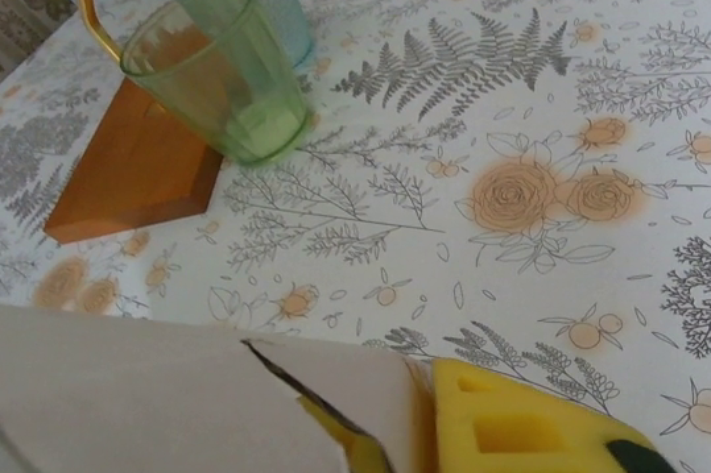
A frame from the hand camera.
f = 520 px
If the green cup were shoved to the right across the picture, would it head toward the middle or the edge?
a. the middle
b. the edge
a.
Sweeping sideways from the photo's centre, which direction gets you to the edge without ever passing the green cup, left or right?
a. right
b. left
a.
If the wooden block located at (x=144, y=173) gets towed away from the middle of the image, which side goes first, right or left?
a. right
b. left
b.
